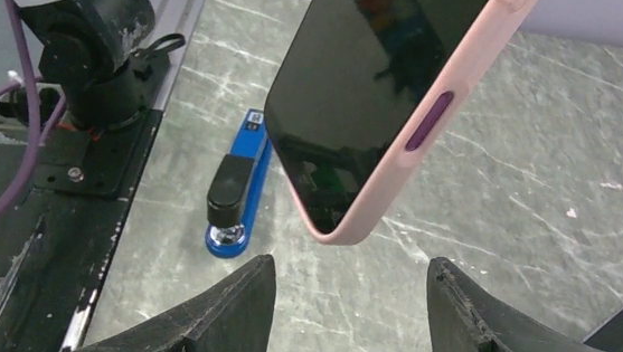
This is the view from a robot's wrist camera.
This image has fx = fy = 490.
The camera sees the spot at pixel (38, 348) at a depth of 36.6 cm.
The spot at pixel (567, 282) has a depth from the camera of 43.0 cm.
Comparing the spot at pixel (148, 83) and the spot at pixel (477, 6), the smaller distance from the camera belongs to the spot at pixel (477, 6).
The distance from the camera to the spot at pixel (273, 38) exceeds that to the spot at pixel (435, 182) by 12.6 cm.
